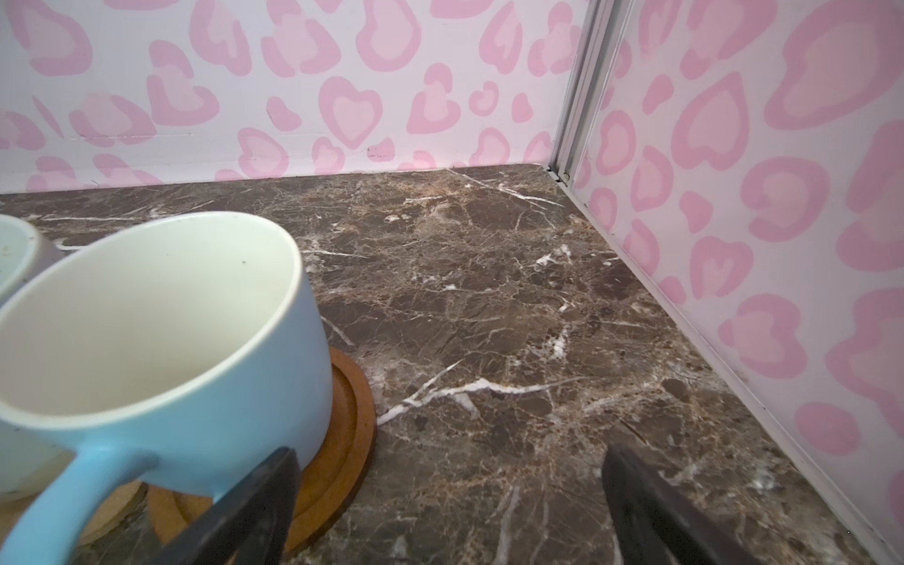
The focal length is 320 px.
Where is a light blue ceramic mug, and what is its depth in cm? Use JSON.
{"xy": [165, 351], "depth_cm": 13.7}
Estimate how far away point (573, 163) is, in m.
0.460
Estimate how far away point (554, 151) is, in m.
0.464
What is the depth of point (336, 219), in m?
0.327
